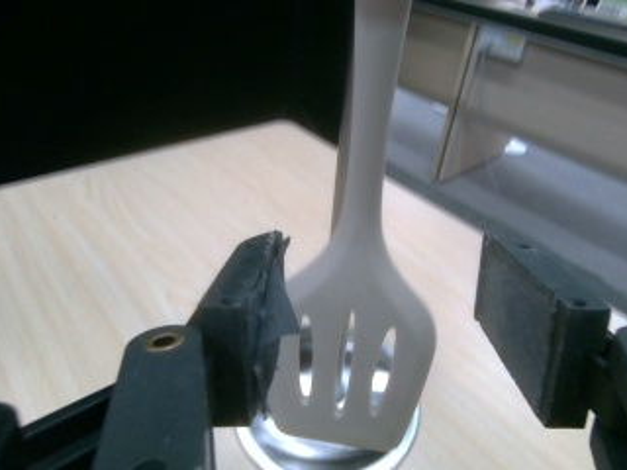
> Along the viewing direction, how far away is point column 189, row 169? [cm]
Approx. 62.0 cm.
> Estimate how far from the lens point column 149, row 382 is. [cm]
Approx. 5.9 cm.
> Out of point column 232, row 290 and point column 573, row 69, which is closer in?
Point column 232, row 290.
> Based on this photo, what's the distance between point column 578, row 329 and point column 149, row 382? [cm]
Approx. 6.6 cm.
